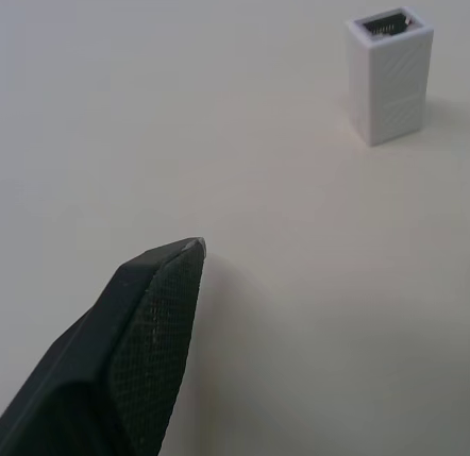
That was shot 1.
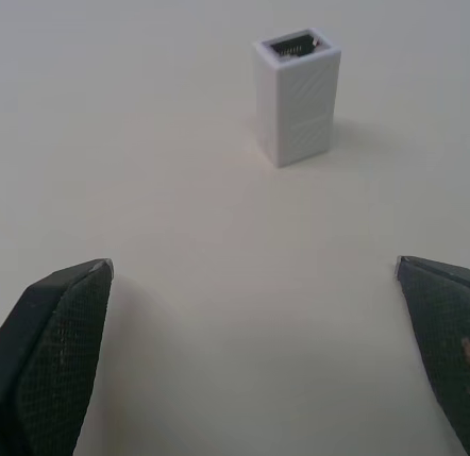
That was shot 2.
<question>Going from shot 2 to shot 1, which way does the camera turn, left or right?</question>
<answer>left</answer>
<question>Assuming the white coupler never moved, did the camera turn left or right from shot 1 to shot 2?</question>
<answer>right</answer>
